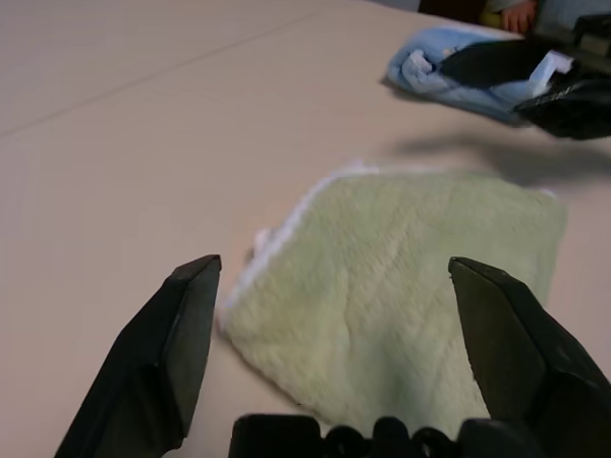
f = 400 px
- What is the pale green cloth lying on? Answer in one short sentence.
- It is lying on a pale, flat surface.
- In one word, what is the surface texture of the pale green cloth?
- Fuzzy
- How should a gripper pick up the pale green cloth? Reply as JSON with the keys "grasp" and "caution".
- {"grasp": "pinch an edge or corner between the fingers", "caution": "lift slowly, as it is limp and may unfold"}
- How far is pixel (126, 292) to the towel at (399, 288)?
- 13.2 cm.
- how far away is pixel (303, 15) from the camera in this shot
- 56.8 cm.
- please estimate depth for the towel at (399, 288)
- 19.2 cm.
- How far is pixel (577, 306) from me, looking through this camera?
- 21.7 cm.
